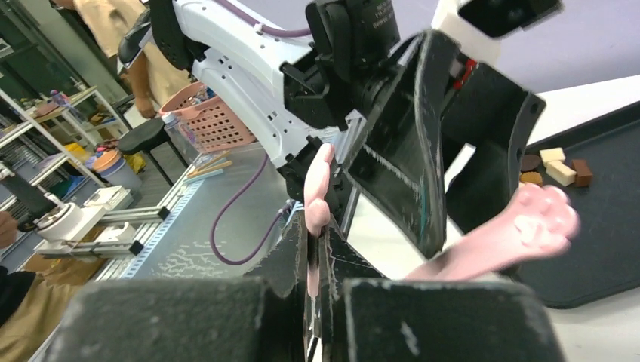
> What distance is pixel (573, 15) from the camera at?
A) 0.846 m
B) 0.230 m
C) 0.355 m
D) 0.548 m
D)
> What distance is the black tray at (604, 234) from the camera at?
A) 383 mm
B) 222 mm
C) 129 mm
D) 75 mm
A)
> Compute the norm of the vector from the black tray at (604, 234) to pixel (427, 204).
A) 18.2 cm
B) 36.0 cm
B)
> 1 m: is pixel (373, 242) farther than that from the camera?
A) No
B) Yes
A)
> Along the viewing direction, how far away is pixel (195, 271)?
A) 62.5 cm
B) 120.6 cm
A)
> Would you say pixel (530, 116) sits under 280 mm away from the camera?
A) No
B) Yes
B)
